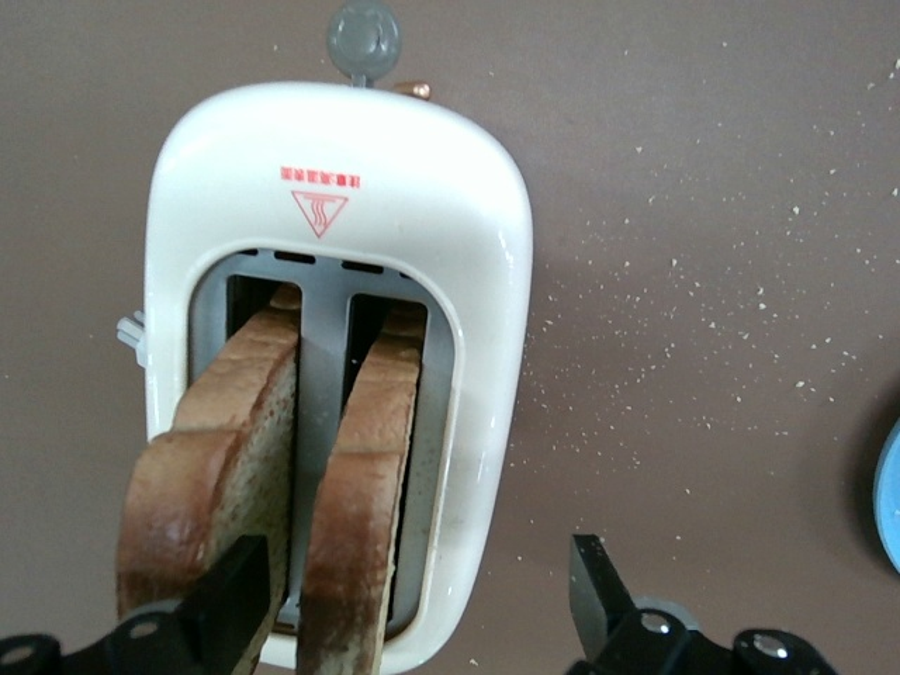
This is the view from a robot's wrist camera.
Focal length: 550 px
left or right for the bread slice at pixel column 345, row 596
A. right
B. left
B

